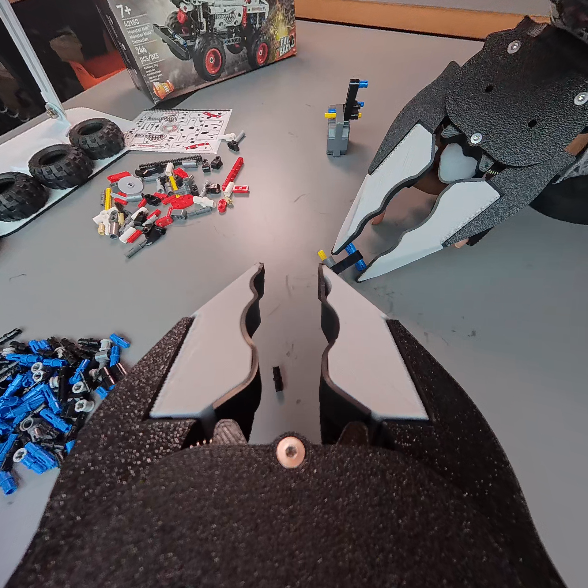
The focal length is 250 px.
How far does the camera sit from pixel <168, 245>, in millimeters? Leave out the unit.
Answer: 236
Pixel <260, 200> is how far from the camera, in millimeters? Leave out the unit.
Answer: 262
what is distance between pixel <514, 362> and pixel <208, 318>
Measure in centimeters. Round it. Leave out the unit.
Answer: 20
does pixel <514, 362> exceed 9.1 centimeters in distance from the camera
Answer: yes
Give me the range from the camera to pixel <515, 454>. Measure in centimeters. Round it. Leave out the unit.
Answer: 15
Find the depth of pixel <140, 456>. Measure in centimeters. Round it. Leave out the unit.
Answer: 5
